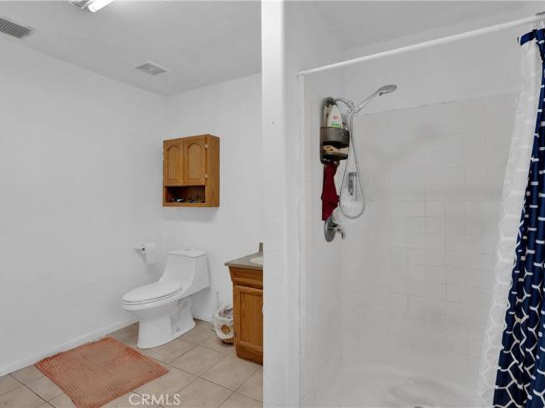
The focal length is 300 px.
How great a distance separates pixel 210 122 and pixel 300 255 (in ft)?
6.66

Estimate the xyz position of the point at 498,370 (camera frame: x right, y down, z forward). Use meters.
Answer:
(0.83, 0.61, 1.07)

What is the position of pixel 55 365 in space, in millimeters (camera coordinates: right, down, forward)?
(-1635, 1223, 2283)

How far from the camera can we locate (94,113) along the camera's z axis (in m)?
2.74

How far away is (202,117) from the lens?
311 cm

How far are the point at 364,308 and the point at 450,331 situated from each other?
55 centimetres

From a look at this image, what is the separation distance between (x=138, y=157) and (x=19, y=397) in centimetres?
209

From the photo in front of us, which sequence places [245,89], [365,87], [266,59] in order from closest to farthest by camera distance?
[266,59], [365,87], [245,89]

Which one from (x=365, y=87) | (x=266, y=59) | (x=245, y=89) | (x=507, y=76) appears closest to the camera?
(x=266, y=59)

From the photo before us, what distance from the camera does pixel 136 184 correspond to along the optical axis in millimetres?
3097

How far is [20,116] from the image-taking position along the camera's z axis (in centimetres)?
229

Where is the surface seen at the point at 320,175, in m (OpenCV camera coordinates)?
(0.28, -0.17, 1.75)

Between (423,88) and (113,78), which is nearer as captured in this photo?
(423,88)

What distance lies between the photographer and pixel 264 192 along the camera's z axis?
147cm

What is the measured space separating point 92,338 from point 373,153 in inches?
112

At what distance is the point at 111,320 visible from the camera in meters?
2.85

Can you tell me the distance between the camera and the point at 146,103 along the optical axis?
317 centimetres

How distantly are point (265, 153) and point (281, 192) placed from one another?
0.21m

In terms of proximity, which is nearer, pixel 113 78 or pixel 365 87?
pixel 365 87

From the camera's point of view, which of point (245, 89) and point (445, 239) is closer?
point (445, 239)

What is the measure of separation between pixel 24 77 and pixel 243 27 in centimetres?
173

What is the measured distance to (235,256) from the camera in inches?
114

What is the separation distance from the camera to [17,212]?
2284 millimetres
